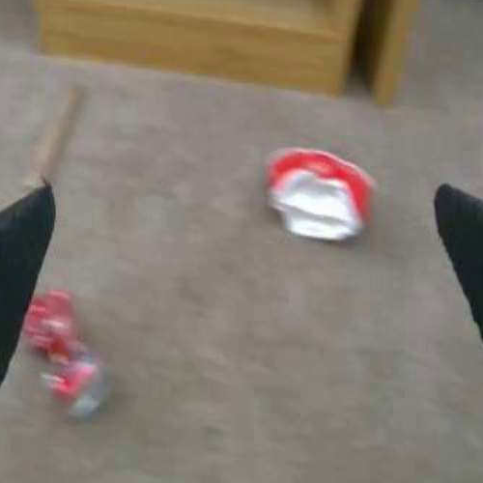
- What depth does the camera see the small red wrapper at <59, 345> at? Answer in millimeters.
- 482 mm
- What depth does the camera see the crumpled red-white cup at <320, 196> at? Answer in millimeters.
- 633 mm
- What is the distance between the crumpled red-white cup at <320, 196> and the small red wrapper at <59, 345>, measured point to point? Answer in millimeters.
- 360 mm
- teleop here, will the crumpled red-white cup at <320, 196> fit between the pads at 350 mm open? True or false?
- true
